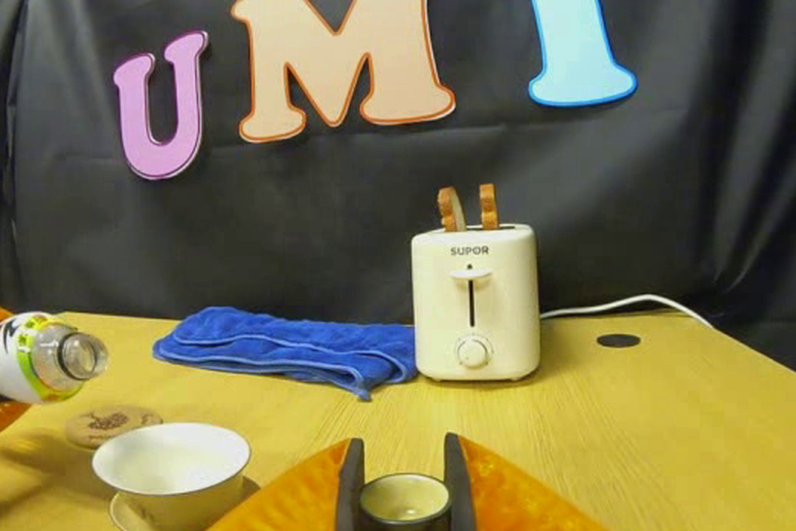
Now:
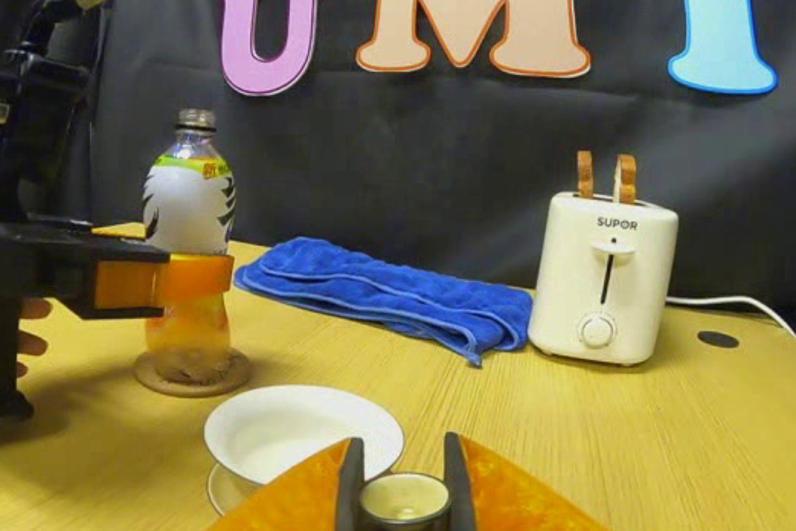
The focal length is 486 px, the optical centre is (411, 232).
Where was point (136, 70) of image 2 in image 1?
[47, 165]
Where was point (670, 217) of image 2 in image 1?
[524, 235]
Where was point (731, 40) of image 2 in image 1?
[586, 52]
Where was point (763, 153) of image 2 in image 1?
[633, 155]
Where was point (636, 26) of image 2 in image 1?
[494, 56]
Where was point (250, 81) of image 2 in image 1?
[151, 165]
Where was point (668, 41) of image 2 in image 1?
[526, 65]
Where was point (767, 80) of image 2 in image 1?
[627, 83]
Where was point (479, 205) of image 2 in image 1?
[374, 252]
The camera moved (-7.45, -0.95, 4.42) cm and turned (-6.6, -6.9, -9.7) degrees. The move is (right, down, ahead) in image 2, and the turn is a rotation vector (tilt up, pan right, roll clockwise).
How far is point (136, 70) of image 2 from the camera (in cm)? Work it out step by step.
Match in image 1: (47, 165)
Lens distortion: too large to triangulate
Estimated depth: about 103.1 cm
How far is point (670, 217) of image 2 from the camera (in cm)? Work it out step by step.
Match in image 1: (524, 235)
Lens distortion: too large to triangulate
Estimated depth: about 41.1 cm
